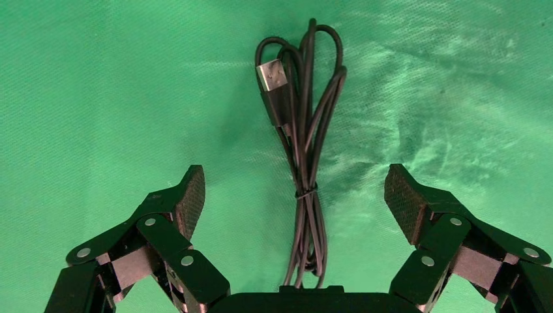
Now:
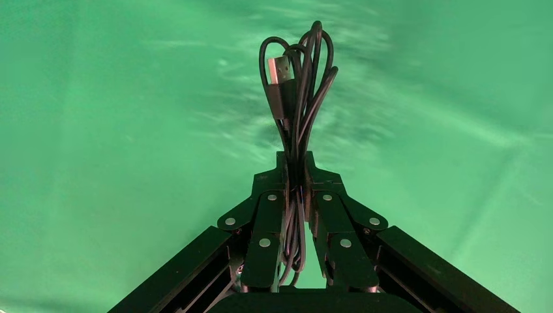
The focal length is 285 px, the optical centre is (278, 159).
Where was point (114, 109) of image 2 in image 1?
[156, 147]
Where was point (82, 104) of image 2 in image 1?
[118, 142]
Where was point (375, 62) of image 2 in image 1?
[493, 79]
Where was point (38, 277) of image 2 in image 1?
out of view
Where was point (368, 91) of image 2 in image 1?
[480, 117]
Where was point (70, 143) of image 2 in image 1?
[105, 189]
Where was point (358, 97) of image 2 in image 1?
[465, 125]
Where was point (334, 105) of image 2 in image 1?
[433, 137]
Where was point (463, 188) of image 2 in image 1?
out of view
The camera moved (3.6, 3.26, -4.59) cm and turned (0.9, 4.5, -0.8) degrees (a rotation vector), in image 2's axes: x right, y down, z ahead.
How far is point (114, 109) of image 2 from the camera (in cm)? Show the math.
Match in image 1: (156, 147)
Lens distortion: small
With the camera's turn undone = (156, 147) rotated by (-0.9, -4.5, 0.8) degrees = (129, 149)
Parallax in y = 149 − 109 = 40 px
Pixels from centre = 149 − 159 = -10 px
Depth = (focal length × move down − pixels from centre × move ahead) ÷ parallax = (285 × 3.26 − (-10) × (-4.59)) ÷ 40 = (929.1 − 45.9) ÷ 40 = 883.2 ÷ 40 = 22.1 cm
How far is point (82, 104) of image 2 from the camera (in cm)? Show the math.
Match in image 1: (118, 142)
Lens distortion: small
With the camera's turn undone = (118, 142) rotated by (-0.9, -4.5, 0.8) degrees = (88, 143)
Parallax in y = 143 − 104 = 39 px
Pixels from centre = 143 − 159 = -16 px
Depth = (focal length × move down − pixels from centre × move ahead) ÷ parallax = (285 × 3.26 − (-16) × (-4.59)) ÷ 39 = (929.1 − 73.44) ÷ 39 = 855.66 ÷ 39 = 21.9 cm
